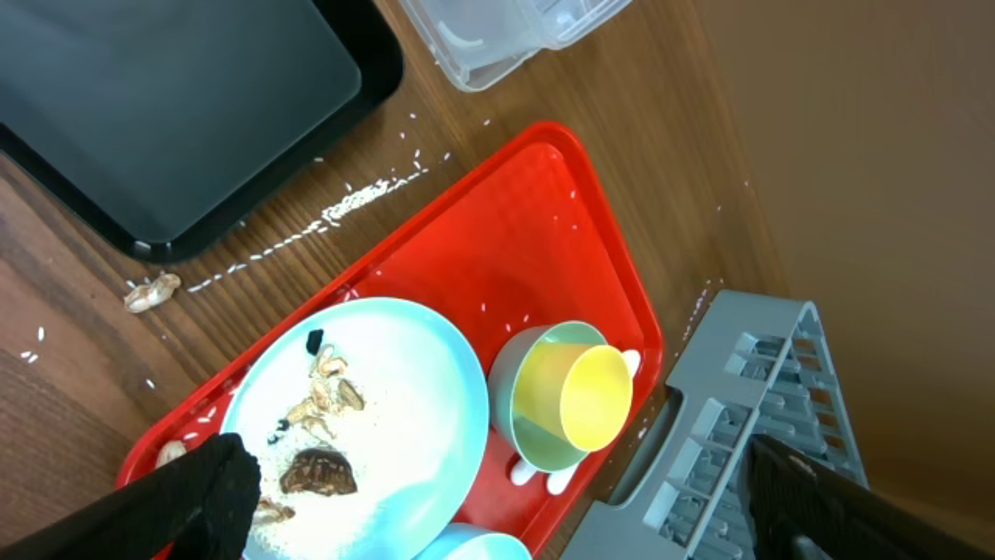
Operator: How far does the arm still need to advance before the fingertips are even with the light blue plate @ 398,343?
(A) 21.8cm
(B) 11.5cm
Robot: (A) 21.8cm
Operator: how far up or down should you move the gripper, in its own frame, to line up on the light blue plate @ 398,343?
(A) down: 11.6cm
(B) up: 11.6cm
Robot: (A) down: 11.6cm
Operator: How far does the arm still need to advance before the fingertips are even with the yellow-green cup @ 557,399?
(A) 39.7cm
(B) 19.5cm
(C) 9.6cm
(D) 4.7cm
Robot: (B) 19.5cm
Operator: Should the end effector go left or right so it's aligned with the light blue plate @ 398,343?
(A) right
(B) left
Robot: (B) left
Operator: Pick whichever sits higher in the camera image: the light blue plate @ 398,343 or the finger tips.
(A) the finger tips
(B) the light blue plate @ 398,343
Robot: (B) the light blue plate @ 398,343
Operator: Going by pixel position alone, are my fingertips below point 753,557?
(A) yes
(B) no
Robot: (B) no
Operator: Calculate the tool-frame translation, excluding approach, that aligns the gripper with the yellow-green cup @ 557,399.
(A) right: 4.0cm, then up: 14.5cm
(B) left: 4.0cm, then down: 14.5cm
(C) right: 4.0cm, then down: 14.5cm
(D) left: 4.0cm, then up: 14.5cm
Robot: (C) right: 4.0cm, then down: 14.5cm
